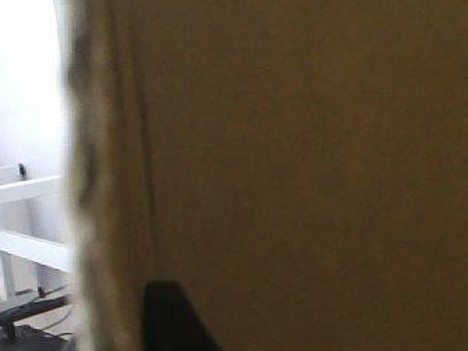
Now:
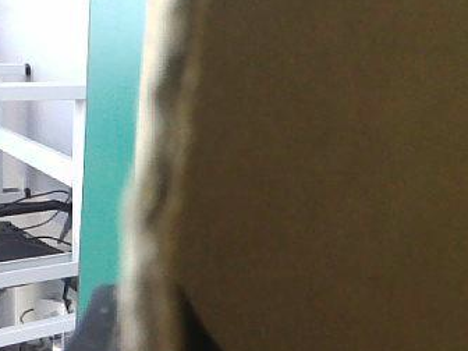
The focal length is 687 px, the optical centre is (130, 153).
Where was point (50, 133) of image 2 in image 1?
[54, 228]
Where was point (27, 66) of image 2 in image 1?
[20, 166]
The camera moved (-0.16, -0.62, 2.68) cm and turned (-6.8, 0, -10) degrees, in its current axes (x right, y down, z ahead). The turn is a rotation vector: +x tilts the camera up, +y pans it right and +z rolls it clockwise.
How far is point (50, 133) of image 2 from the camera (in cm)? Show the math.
Same point in image 1: (54, 228)
Lens distortion: small
With the camera's turn undone = (54, 228) rotated by (6.8, 0, 10) degrees = (50, 132)
Disparity in y = 132 - 133 = -1 px, too small to triangulate
Depth ≈ 276.9 cm
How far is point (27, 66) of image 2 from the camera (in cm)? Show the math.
Same point in image 1: (20, 166)
Lens distortion: small
With the camera's turn undone = (20, 166) rotated by (6.8, 0, 10) degrees = (26, 65)
Disparity in x = 26 - 27 = -1 px, too small to triangulate
Depth ≈ 292.9 cm
